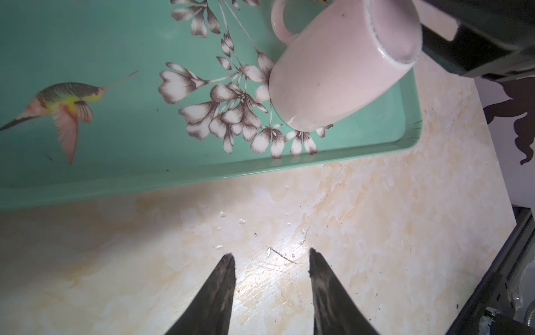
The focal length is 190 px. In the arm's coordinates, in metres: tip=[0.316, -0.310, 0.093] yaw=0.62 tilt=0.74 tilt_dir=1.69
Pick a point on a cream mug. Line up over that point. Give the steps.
Cream mug: at (357, 48)
Where the gripper would land: (234, 235)
Error right in the image ≈ 0.051 m
Error up in the image ≈ 0.116 m
Image right, in the arm's axes = (cos(yaw), sin(yaw)) = (cos(0.62), sin(0.62)) = (0.814, 0.581)
Image up, in the arm's axes = (-sin(yaw), cos(yaw)) = (-0.581, 0.814)
Move = error right * image right + error up * image up = 0.051 * (0.814, 0.581) + 0.116 * (-0.581, 0.814) = (-0.026, 0.124) m
Target = tip + move = (0.316, -0.310) + (-0.026, 0.124) = (0.290, -0.186) m
Length of the move = sqrt((-0.026)^2 + 0.124^2) = 0.127 m
Lined up to begin with (within 0.02 m)? 0.127 >= 0.02, so no
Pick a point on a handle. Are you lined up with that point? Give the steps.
Handle: at (281, 29)
Where the gripper would land: (234, 235)
Error right in the image ≈ 0.041 m
Error up in the image ≈ 0.194 m
Image right, in the arm's axes = (cos(yaw), sin(yaw)) = (cos(0.62), sin(0.62)) = (0.814, 0.581)
Image up, in the arm's axes = (-sin(yaw), cos(yaw)) = (-0.581, 0.814)
Move = error right * image right + error up * image up = 0.041 * (0.814, 0.581) + 0.194 * (-0.581, 0.814) = (-0.079, 0.182) m
Target = tip + move = (0.316, -0.310) + (-0.079, 0.182) = (0.237, -0.128) m
Length of the move = sqrt((-0.079)^2 + 0.182^2) = 0.198 m
Lined up (within 0.02 m)? 0.198 >= 0.02, so no
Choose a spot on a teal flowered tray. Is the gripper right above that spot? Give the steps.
Teal flowered tray: at (181, 123)
Where the gripper would land: (234, 235)
Error right in the image ≈ -0.048 m
Error up in the image ≈ 0.088 m
Image right, in the arm's axes = (cos(yaw), sin(yaw)) = (cos(0.62), sin(0.62)) = (0.814, 0.581)
Image up, in the arm's axes = (-sin(yaw), cos(yaw)) = (-0.581, 0.814)
Move = error right * image right + error up * image up = -0.048 * (0.814, 0.581) + 0.088 * (-0.581, 0.814) = (-0.090, 0.044) m
Target = tip + move = (0.316, -0.310) + (-0.090, 0.044) = (0.226, -0.266) m
Length of the move = sqrt((-0.090)^2 + 0.044^2) = 0.100 m
Lined up (within 0.02 m)? 0.100 >= 0.02, so no
